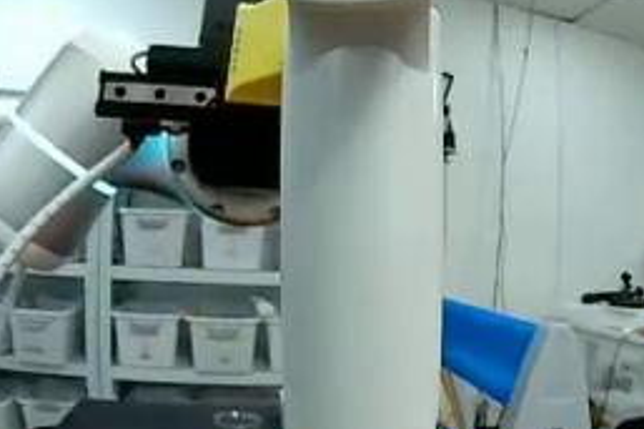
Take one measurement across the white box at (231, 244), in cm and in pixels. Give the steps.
Physical span ≈ 25.9 cm
Opposite edges: (201, 244), (264, 244)
Span in the image = 264 - 201 = 63 px
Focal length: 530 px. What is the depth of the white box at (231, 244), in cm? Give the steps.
Distance = focal length * physical span / span in the image = 530 * 25.9 / 63 = 217.9 cm
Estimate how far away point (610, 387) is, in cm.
294.3
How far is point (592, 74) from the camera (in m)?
3.140
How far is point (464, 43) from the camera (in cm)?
291.5
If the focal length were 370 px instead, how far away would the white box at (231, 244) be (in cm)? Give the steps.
Distance = focal length * physical span / span in the image = 370 * 25.9 / 63 = 152.1 cm
